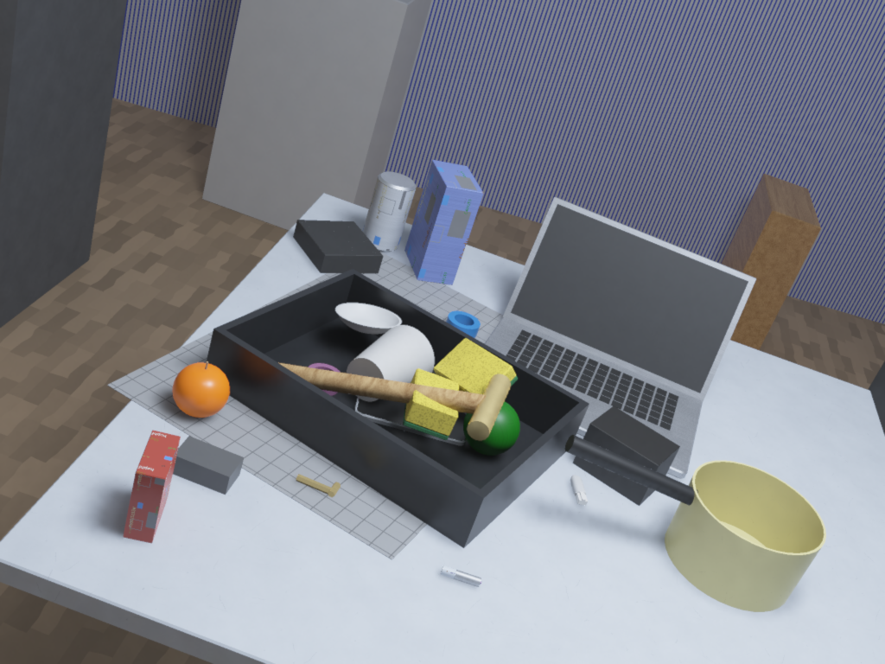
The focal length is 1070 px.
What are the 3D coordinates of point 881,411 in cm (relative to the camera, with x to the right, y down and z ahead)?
(74.8, 13.5, 181.3)

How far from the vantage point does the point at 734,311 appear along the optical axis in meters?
1.655

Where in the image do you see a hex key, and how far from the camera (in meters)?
[319,485], 1.219 meters

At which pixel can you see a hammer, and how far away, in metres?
[404,392], 1.291 metres

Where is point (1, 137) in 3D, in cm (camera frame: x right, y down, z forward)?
(-103.9, -45.9, 250.9)

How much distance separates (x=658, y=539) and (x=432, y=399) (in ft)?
1.109

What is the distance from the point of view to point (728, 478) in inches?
53.94

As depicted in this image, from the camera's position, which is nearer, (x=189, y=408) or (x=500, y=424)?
(x=189, y=408)

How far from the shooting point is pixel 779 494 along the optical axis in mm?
1358

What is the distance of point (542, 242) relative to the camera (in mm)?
1701

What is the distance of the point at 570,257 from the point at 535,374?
317 mm

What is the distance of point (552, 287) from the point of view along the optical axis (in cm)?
169.5

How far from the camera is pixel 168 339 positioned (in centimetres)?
303.3

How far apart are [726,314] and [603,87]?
2.840m

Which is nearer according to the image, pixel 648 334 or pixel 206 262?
pixel 648 334

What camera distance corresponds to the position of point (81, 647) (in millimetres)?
2054

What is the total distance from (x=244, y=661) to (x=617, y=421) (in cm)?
62.1

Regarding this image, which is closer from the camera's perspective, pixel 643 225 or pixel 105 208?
pixel 105 208

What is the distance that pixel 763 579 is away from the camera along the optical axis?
48.73 inches
